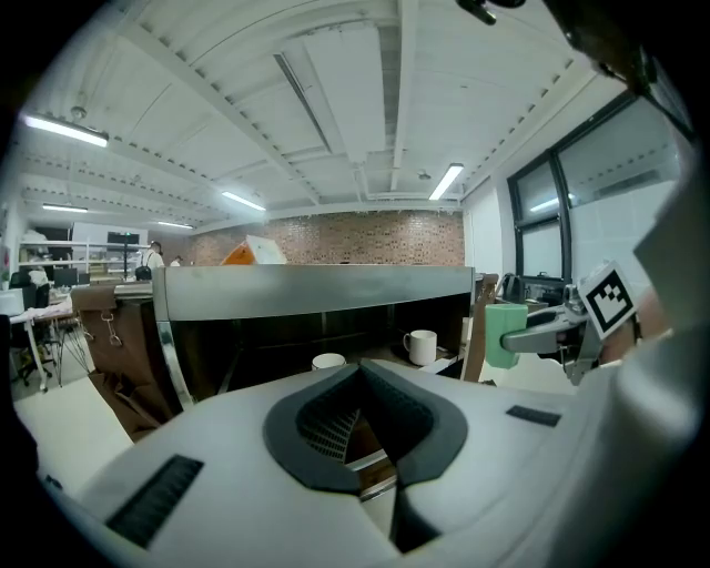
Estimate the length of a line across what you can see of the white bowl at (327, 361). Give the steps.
True size ≈ 7.4 cm
Opposite edges: (312, 363), (344, 357)
Size in the image = √((344 - 312)² + (363 - 357)²) = 33 px
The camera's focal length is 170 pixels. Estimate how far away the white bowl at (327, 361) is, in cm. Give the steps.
Distance from the camera = focal length × true size / size in the image = 170 × 7.4 / 33 = 38.1 cm
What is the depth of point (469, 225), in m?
3.18
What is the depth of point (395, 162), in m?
2.18
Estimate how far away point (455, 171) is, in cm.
191.8
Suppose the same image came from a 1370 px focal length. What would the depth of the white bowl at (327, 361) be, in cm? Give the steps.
Distance from the camera = focal length × true size / size in the image = 1370 × 7.4 / 33 = 307.2 cm
